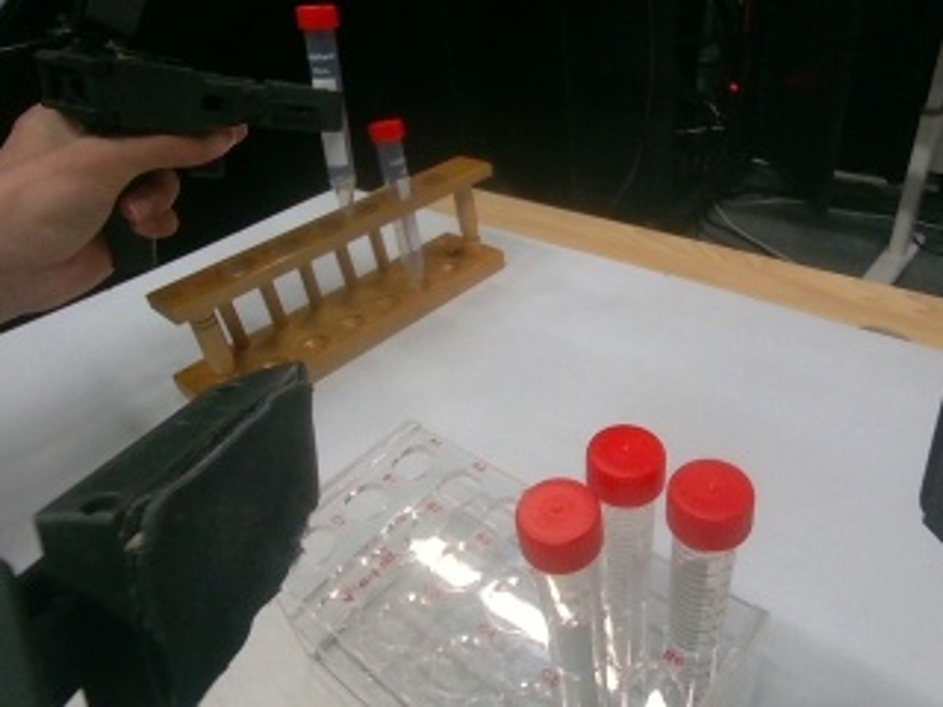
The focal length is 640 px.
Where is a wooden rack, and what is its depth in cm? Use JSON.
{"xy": [349, 316], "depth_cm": 44.8}
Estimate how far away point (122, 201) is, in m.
0.329
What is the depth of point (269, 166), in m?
1.266
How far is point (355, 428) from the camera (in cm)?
37.5
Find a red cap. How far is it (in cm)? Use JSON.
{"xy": [561, 508], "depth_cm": 15.2}
